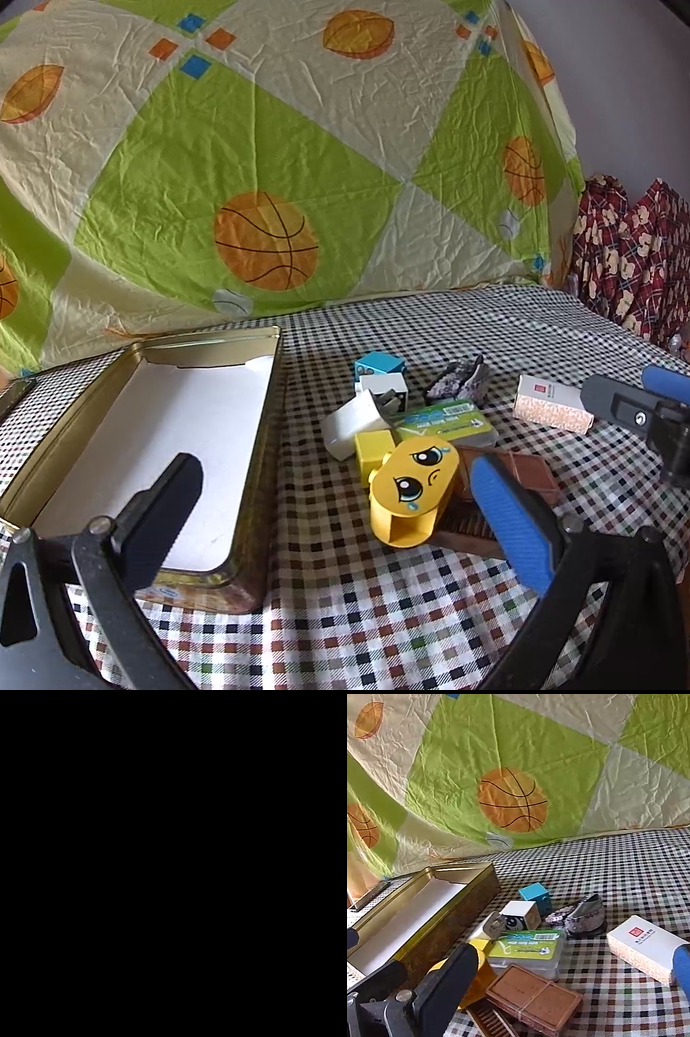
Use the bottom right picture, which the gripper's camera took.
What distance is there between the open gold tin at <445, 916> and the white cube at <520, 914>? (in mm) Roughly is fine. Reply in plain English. Somewhere around 105 mm.
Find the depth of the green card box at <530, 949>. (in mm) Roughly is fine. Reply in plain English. The camera is 222 mm from the green card box at <530, 949>.
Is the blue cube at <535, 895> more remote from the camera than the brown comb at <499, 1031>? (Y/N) Y.
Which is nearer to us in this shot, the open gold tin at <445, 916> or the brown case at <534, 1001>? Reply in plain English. The brown case is nearer.
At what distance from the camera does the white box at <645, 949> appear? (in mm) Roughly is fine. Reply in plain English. Estimated at 170 mm.
